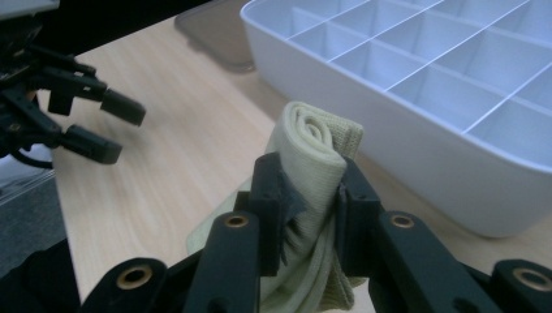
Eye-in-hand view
Along the optical axis, the point at (81,65) is offset behind the point at (309,136) by 7 in.
Along the optical axis, the point at (540,102) is offset behind the point at (251,236) by 7 in.
Along the optical axis, the point at (134,97) is offset behind the point at (111,167) by 3 in.
